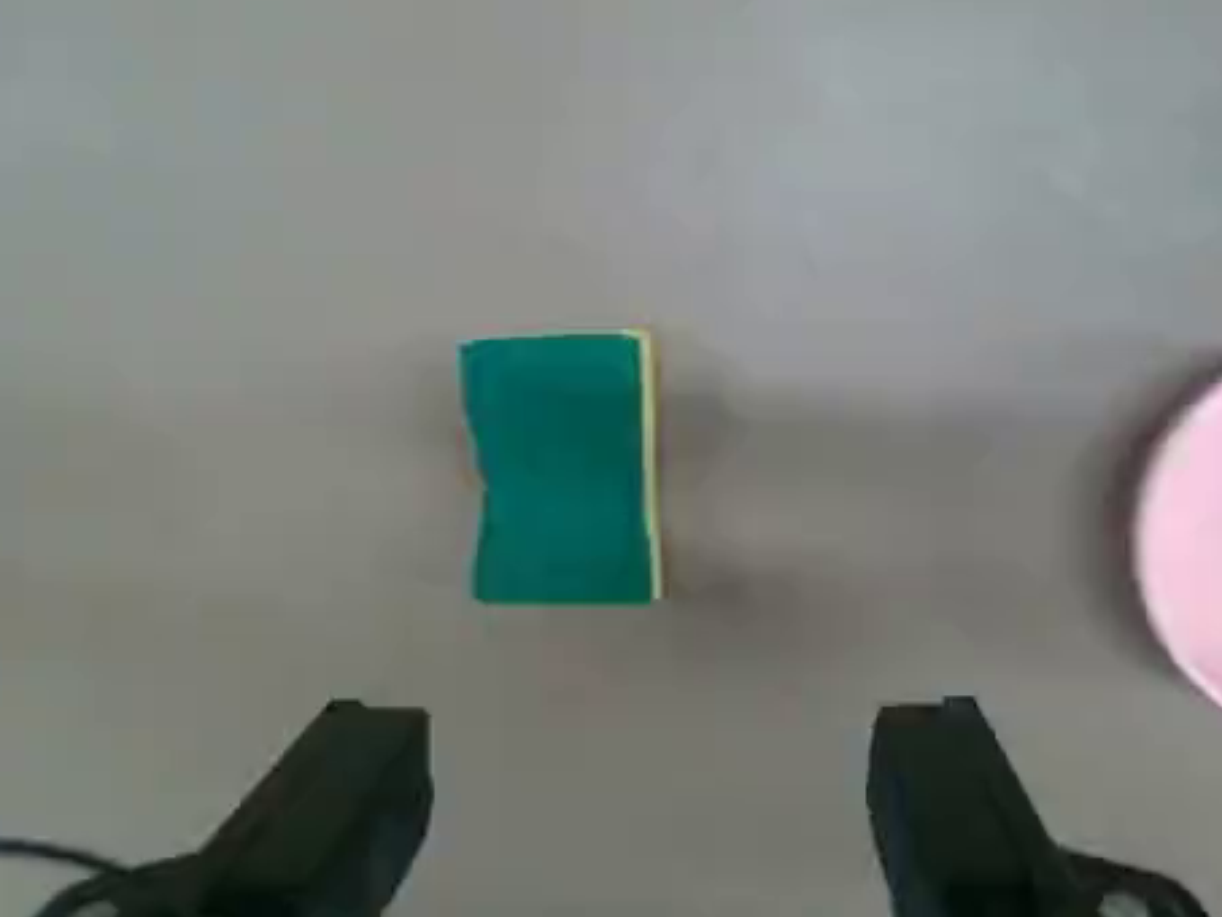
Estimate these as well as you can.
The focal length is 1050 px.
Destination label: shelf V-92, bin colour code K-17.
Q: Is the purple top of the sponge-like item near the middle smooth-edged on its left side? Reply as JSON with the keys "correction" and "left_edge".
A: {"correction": "the top is teal green, not purple", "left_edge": "uneven, with an inward notch"}
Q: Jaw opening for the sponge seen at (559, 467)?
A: 0.066 meters
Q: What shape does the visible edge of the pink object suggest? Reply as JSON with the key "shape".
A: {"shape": "round"}
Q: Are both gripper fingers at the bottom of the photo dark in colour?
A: Yes, both are dark.
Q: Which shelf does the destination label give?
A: The label gives shelf V-92.
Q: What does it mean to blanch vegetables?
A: Boil briefly, then chill in cold water.
